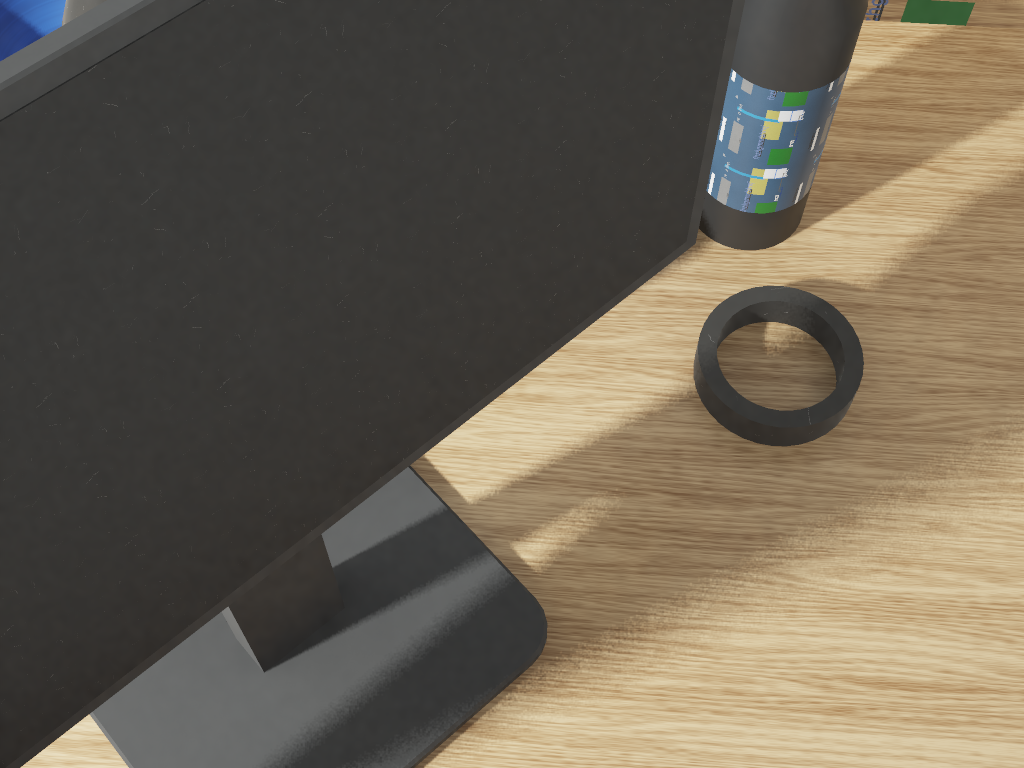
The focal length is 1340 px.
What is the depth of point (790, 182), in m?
0.806
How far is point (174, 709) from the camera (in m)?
0.707
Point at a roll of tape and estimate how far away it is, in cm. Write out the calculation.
Pixel: (798, 316)
Endpoints: (699, 339), (856, 392)
Apparent size = √((856 - 699)² + (392 - 339)²) = 166 px
True size ≈ 9.7 cm
Depth = focal length · true size / apparent size = 1340 · 9.7 / 166 = 78.3 cm
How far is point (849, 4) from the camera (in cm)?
69.6
